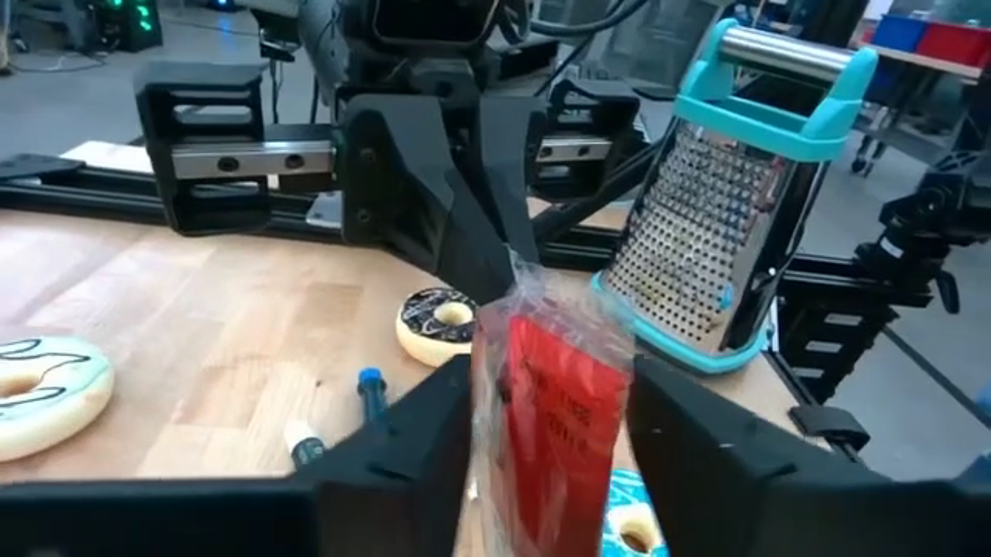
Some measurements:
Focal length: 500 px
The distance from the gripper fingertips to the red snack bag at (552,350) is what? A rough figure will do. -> About 2 cm from the red snack bag at (552,350).
